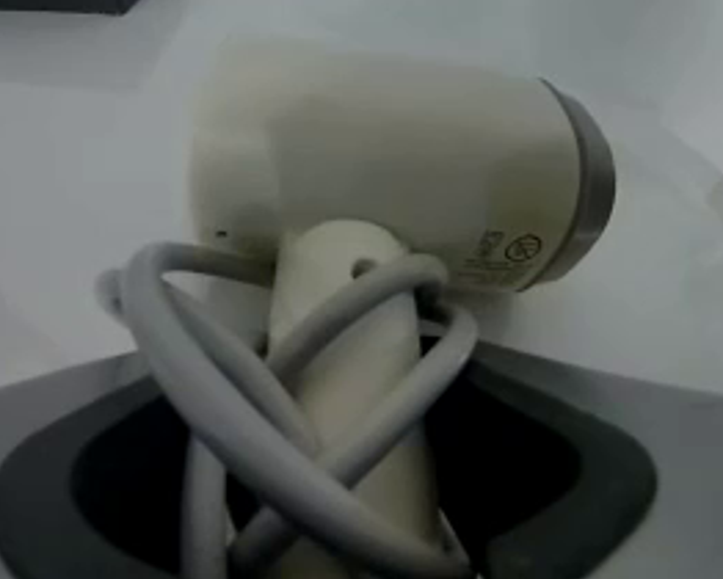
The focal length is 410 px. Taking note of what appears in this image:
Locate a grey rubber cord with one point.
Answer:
(271, 384)

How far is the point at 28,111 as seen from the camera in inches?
6.12

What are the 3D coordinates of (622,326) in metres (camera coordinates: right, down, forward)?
(0.104, 0.020, 0.162)

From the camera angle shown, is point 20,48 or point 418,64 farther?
point 20,48

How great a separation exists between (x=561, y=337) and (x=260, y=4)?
0.299 metres

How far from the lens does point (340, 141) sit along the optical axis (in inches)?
3.56

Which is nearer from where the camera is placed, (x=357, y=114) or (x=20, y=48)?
(x=357, y=114)

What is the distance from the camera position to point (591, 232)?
11.5 cm

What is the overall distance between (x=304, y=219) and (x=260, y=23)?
8.85 inches

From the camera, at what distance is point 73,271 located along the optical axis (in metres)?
0.127

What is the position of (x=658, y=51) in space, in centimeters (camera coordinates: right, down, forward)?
(40.0, -27.5, 42.4)

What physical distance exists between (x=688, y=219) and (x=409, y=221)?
0.209 meters

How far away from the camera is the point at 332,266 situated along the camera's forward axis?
92 mm

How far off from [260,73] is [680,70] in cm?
64.2

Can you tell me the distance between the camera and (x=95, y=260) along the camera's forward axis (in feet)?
0.429

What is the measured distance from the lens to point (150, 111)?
172 millimetres

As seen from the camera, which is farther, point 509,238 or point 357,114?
point 509,238

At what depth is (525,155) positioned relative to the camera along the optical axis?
9.9 cm
